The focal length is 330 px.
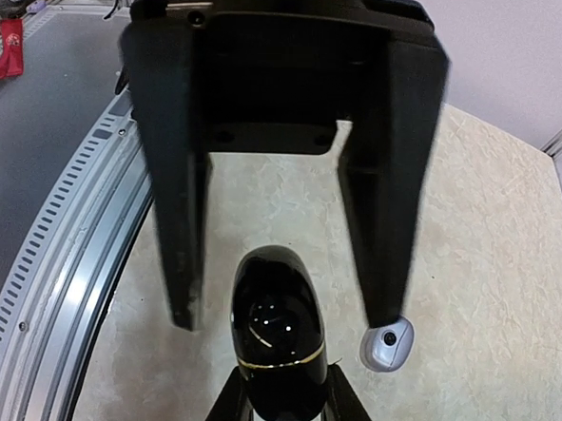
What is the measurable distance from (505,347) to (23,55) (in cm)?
95.3

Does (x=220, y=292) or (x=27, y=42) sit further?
(x=27, y=42)

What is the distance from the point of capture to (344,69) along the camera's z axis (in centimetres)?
9.3

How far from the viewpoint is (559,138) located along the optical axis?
538 millimetres

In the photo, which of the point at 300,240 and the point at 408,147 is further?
the point at 300,240

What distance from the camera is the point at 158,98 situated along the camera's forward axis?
0.240 ft

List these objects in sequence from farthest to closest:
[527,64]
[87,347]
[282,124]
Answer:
[527,64]
[87,347]
[282,124]

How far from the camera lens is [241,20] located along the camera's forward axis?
7.7 cm

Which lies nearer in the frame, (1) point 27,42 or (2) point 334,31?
(2) point 334,31

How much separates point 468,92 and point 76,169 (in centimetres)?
69.9

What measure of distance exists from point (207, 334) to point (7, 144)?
40.8 centimetres

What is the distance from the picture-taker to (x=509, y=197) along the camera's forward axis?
0.457 m

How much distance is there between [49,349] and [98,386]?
2.67 inches

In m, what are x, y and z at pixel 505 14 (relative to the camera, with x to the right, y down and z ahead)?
(0.383, -0.336, 0.391)

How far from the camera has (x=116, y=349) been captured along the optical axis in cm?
27.7

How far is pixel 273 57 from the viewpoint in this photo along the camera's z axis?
0.088m

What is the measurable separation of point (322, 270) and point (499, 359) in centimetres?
27.3

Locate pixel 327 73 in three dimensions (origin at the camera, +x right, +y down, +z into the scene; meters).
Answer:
(0.015, -0.043, 0.096)

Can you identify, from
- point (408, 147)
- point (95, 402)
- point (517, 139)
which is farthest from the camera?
point (517, 139)

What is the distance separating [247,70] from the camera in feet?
0.312

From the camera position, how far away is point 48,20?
1.674 ft

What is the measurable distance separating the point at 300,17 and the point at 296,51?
1.2cm

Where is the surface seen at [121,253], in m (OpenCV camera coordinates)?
(-0.175, 0.047, 0.324)
